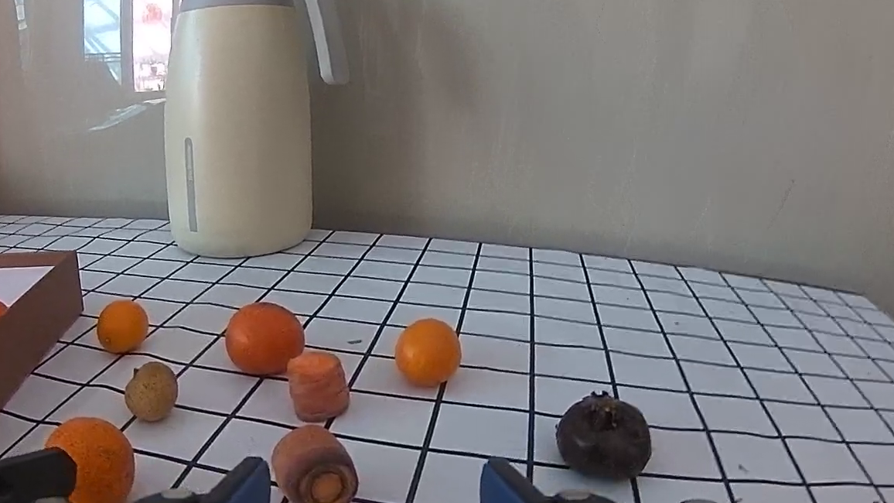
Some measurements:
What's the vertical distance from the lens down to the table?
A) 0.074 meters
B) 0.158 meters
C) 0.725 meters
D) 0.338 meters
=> B
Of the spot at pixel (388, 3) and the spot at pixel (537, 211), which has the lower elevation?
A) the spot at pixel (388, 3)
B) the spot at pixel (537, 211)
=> B
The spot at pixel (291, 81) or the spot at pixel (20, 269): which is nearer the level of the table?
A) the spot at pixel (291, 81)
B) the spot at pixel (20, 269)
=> B
